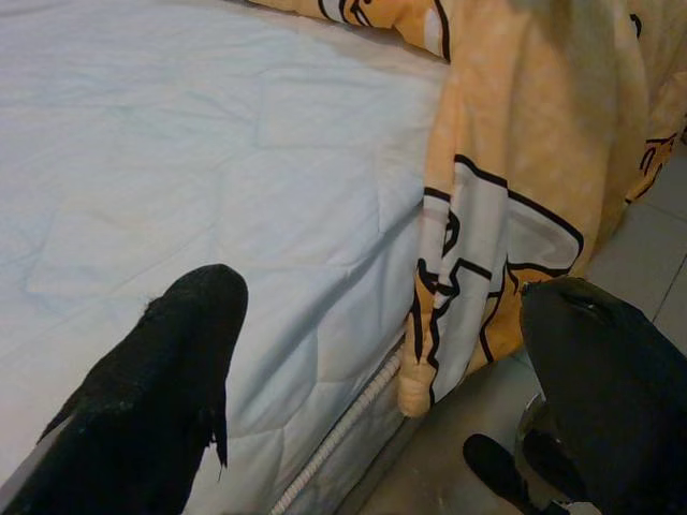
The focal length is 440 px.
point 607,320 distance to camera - 7.6 centimetres
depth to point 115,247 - 30.6 centimetres
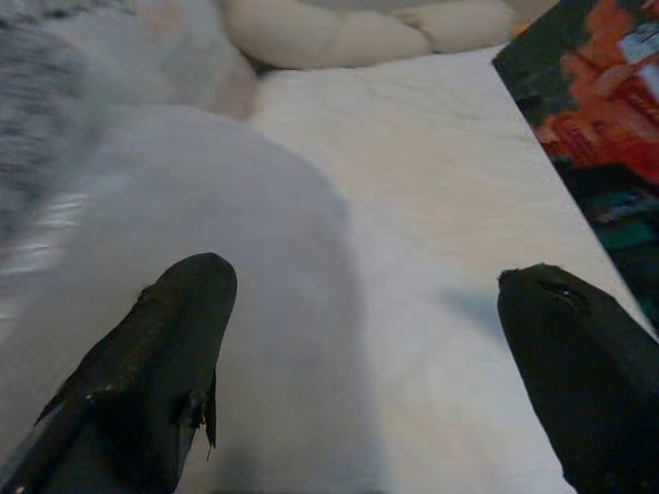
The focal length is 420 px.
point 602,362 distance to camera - 6.7 centimetres
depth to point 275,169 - 29.8 centimetres
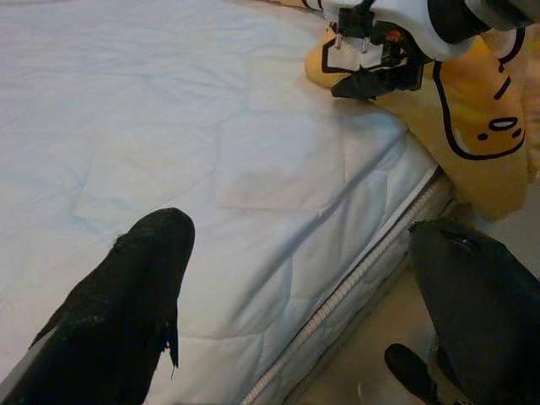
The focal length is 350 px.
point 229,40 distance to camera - 41.1 centimetres
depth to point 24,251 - 29.0 centimetres
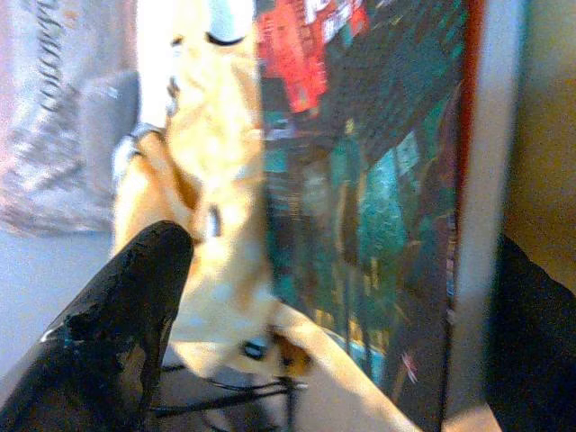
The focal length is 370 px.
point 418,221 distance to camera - 7.6 centimetres
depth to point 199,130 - 25.0 centimetres
